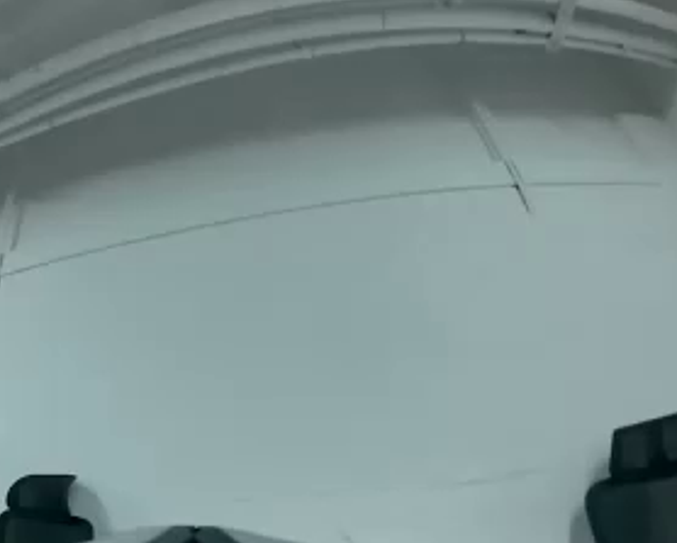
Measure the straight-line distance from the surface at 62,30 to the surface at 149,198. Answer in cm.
About 135.4 cm

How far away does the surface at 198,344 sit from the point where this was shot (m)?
About 1.287 m

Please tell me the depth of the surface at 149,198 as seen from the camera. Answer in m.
About 1.658 m

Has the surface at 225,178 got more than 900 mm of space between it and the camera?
Yep

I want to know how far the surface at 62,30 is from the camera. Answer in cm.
About 167.5 cm

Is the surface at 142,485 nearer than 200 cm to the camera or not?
Yep

